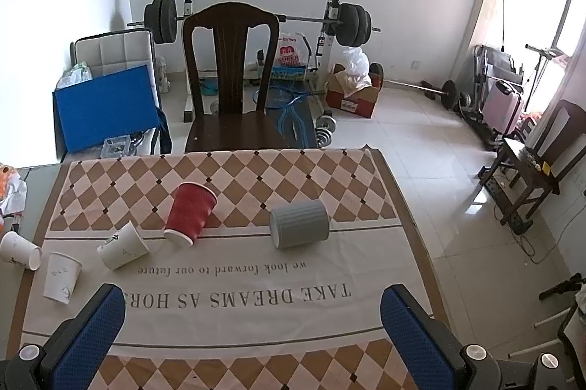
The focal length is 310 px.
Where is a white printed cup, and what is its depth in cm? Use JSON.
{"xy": [16, 250], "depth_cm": 50.3}
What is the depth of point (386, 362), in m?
0.463
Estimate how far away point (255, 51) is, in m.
2.180
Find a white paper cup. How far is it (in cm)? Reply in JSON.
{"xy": [124, 246], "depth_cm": 53.5}
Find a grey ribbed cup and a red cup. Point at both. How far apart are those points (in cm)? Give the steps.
Grey ribbed cup: at (300, 223), depth ≈ 56.7 cm
Red cup: at (193, 205), depth ≈ 59.0 cm
Gap across the image ≈ 20.7 cm
Depth gap = 59.0 - 56.7 = 2.3 cm
Distance = sqrt(gap across the image^2 + depth gap^2) = sqrt(20.7^2 + 2.3^2) = 20.8 cm
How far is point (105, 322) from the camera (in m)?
0.094
